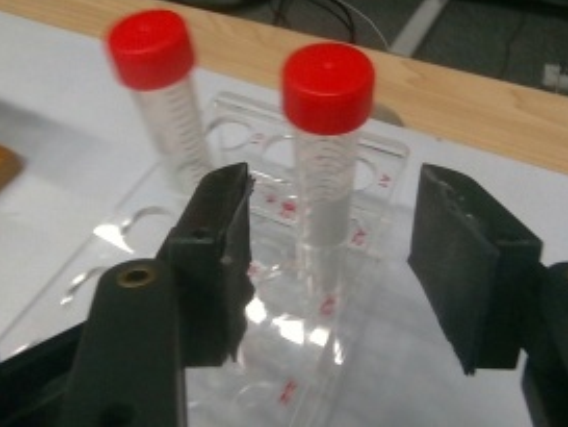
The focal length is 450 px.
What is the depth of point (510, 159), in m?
0.247
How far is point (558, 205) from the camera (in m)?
0.226
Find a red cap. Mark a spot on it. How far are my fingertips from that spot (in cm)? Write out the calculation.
Where the fingertips would meet: at (324, 211), depth ≈ 11.2 cm
Red cap: at (327, 67), depth ≈ 9.7 cm
Ahead = object depth - fingertip depth = 9.7 - 11.2 = -1.5 cm
Right of the fingertips ≈ 0.0 cm
Down from the fingertips ≈ -3.2 cm
Distance = √(ahead² + right² + down²) = √((-1.5)² + 0.0² + (-3.2)²) = 3.5 cm
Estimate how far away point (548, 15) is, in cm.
145.9
